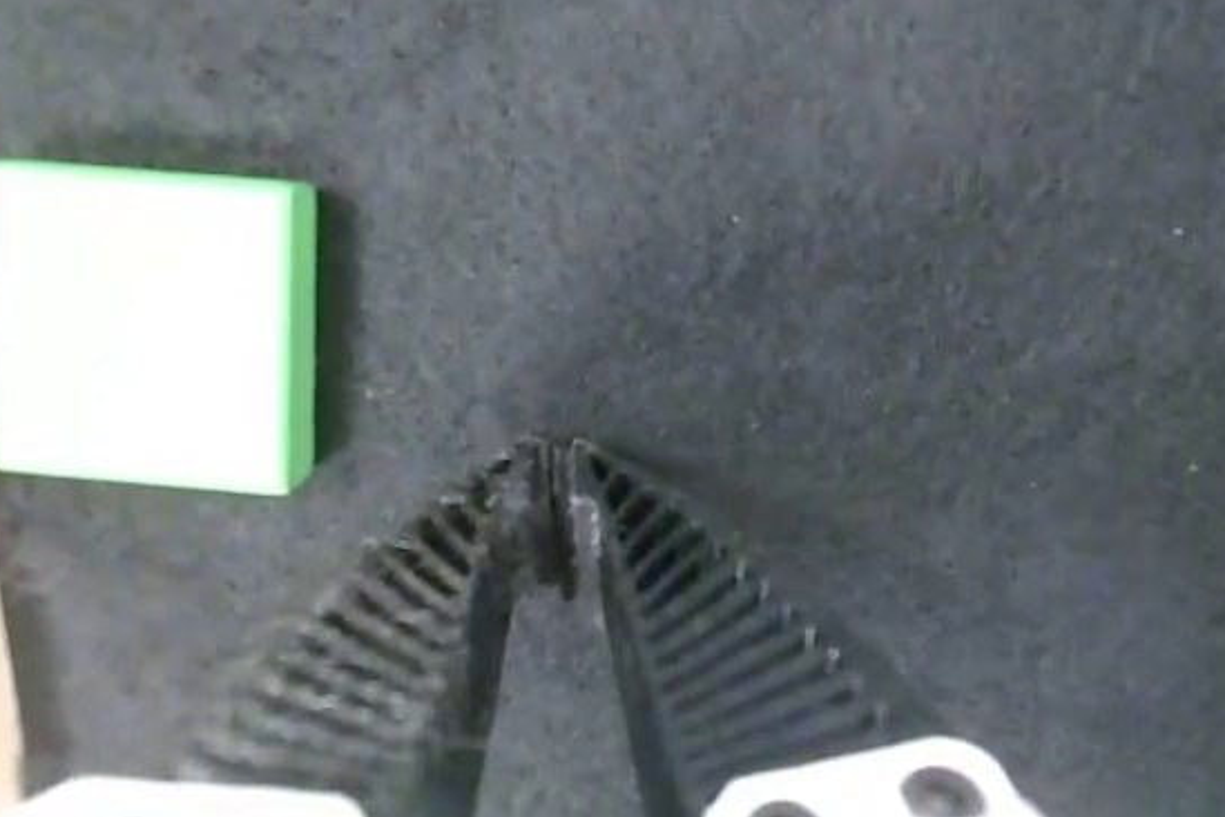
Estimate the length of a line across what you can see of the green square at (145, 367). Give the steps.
Real span ≈ 3.6 cm
Opposite edges: (145, 170), (145, 485)
Span in pixels = 485 − 170 = 315 px
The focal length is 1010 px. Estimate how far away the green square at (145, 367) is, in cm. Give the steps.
Depth = focal length × real span ÷ span in pixels = 1010 × 3.6 ÷ 315 = 11.5 cm
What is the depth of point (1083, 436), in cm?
12.0
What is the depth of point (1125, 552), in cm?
12.2
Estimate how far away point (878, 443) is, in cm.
12.1
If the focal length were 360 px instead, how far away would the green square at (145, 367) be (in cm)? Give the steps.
Depth = focal length × real span ÷ span in pixels = 360 × 3.6 ÷ 315 = 4.1 cm
